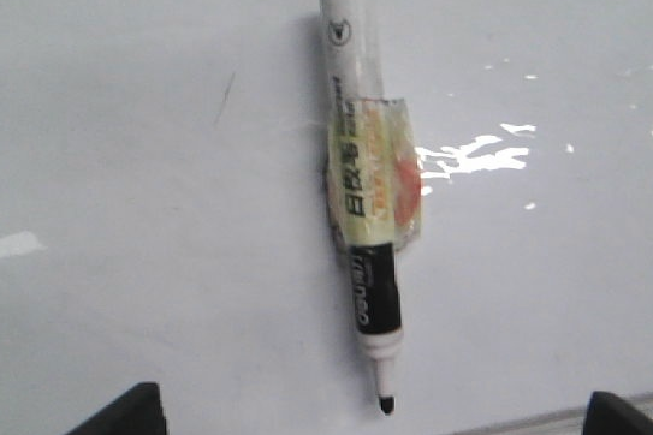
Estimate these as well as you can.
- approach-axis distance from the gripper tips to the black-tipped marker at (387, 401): 2.6 in
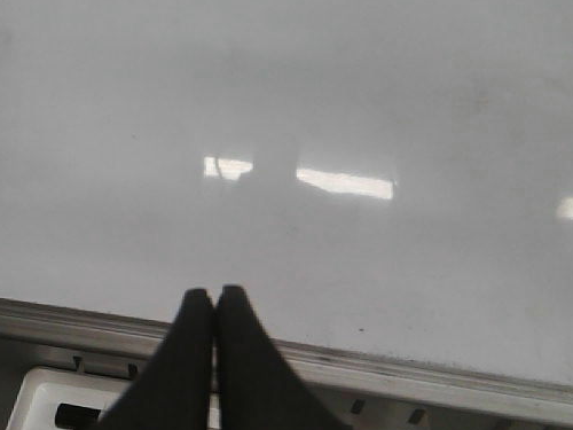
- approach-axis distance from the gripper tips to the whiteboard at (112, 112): 6.9 in
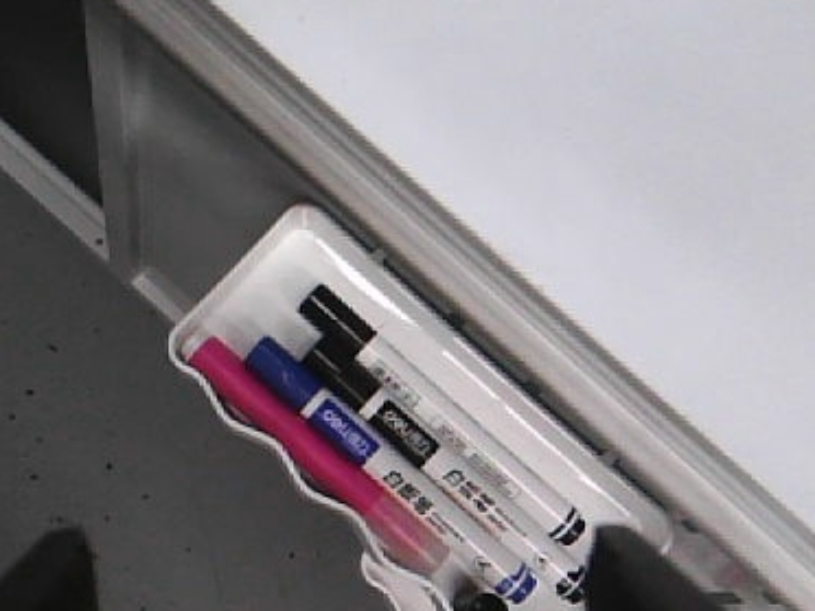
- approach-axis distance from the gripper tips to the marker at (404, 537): 10.2 in
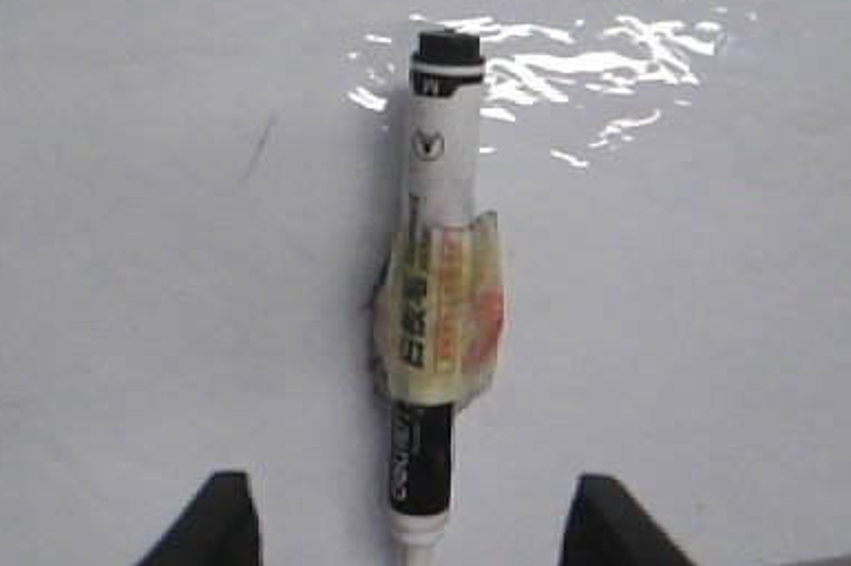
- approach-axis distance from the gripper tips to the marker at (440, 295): 4.2 in
